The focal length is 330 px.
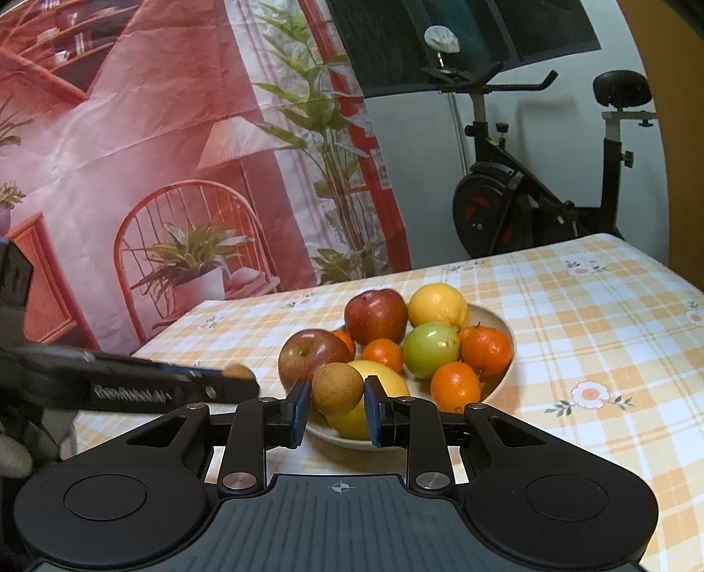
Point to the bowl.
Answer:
[493,319]

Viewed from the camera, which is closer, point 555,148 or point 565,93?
point 565,93

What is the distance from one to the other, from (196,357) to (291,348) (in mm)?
275

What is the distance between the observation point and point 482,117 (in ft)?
3.406

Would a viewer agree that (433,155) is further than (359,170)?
Yes

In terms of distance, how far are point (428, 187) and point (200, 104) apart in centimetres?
113.7

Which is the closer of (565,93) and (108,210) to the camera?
(108,210)

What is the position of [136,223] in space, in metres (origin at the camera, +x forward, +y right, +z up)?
(0.674, -0.492, 0.209)

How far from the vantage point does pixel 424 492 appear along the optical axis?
0.181ft

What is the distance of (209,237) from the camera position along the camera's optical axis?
0.789 meters

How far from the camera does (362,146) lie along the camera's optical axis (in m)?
0.988

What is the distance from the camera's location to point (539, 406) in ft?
0.625

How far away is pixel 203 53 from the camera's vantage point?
65.0cm

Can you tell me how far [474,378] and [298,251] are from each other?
79.6 cm

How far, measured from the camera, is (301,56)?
0.805 m

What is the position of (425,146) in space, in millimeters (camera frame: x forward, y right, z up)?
(1430, 428, 793)

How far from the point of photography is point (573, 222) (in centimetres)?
82.9

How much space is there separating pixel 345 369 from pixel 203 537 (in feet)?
0.340
